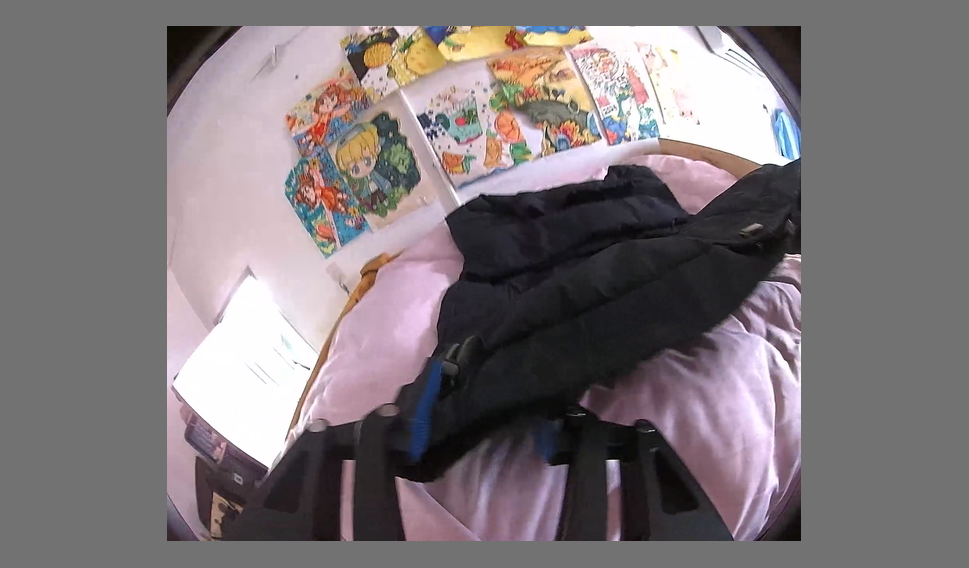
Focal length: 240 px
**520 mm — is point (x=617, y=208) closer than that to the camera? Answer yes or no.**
yes

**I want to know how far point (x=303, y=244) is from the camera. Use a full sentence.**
From the look of it, point (x=303, y=244) is 749 mm from the camera.

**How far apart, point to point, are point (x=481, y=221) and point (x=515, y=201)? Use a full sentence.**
The real-world distance between point (x=481, y=221) and point (x=515, y=201) is approximately 84 mm.

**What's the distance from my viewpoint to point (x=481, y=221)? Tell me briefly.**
The z-distance from the camera to point (x=481, y=221) is 477 mm.

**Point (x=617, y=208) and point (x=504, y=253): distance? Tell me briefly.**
The straight-line distance between point (x=617, y=208) and point (x=504, y=253) is 215 mm.

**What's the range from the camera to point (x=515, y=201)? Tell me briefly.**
The image puts point (x=515, y=201) at a depth of 469 mm.

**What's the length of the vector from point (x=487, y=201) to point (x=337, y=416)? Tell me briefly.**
Point (x=487, y=201) and point (x=337, y=416) sit about 495 mm from each other.

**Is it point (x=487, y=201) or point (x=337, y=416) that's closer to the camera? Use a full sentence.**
Between point (x=487, y=201) and point (x=337, y=416), the lens is nearest to point (x=337, y=416).

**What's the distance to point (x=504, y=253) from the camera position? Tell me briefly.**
Measured from the camera, point (x=504, y=253) is 392 mm away.

